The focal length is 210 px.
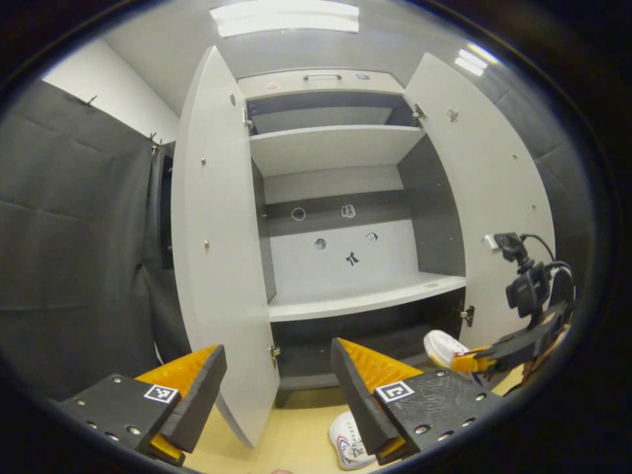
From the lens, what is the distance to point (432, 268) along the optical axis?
0.57 m

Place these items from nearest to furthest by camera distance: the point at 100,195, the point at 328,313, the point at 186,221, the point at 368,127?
the point at 186,221 → the point at 328,313 → the point at 368,127 → the point at 100,195

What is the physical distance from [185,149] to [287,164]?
50.7 cm

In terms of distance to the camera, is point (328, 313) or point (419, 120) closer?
point (328, 313)

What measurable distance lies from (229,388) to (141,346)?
2.619 feet

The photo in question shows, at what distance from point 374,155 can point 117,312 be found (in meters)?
1.24

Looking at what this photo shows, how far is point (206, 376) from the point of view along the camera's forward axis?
82mm

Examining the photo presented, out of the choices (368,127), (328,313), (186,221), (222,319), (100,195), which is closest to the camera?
(186,221)

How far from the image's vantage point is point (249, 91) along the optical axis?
1.708 feet

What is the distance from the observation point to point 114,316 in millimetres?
521

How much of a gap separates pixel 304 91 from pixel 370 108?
0.27m

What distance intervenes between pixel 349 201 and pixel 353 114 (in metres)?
0.40

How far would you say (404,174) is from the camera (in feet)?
2.23

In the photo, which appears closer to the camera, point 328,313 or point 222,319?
point 222,319

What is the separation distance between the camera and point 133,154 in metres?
0.80

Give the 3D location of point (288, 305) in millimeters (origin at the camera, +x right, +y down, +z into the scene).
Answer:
(-58, 178, 453)

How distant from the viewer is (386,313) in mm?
647

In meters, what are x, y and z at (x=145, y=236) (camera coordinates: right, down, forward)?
(-0.746, -0.005, 0.704)

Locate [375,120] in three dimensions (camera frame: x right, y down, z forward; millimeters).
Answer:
(266, -531, 712)

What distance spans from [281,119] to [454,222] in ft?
2.21

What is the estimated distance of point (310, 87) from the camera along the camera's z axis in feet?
1.74

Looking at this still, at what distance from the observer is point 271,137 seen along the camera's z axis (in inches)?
18.96

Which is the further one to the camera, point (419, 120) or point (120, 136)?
point (120, 136)
